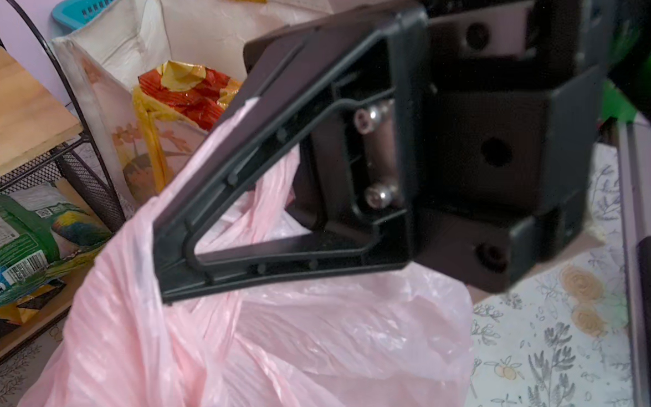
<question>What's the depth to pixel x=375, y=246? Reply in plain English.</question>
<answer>Maybe 12 centimetres.</answer>
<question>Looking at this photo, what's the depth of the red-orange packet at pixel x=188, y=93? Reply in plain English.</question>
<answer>It's about 30 centimetres away.</answer>
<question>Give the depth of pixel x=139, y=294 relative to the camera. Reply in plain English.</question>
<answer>It's about 8 centimetres away.</answer>
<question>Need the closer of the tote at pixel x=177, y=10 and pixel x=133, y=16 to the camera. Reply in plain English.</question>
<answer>Pixel x=133, y=16, it seems.</answer>
